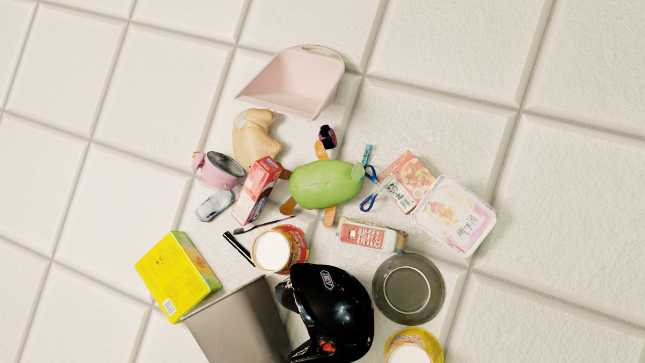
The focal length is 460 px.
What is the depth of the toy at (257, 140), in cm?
125.7
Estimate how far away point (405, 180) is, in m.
1.13
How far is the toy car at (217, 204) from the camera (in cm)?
130.2
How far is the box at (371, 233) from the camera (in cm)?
113.6
